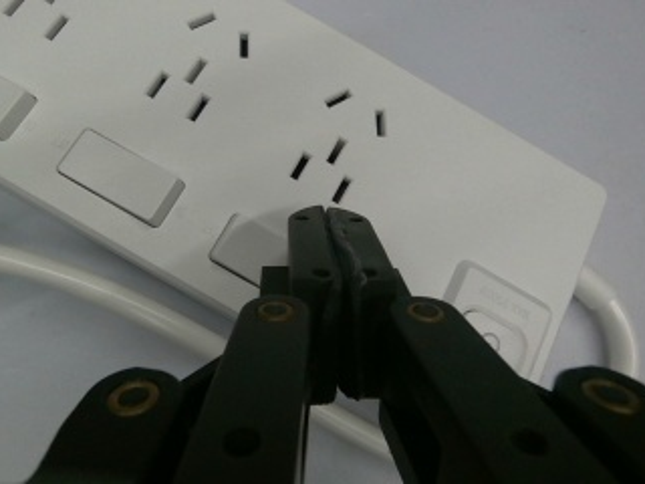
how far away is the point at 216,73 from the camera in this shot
Approximately 4.7 inches
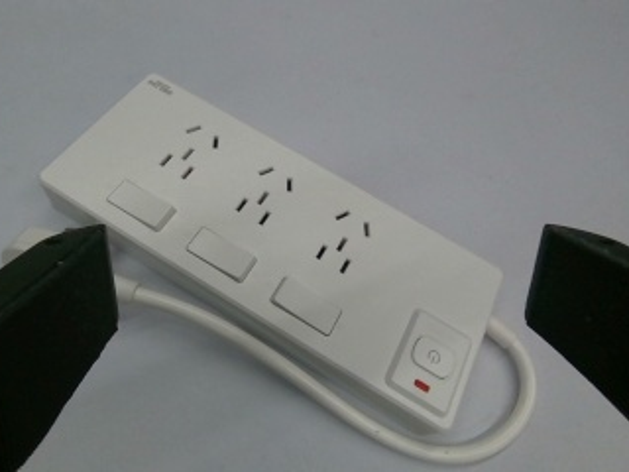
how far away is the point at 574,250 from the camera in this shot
Approximately 3.4 inches
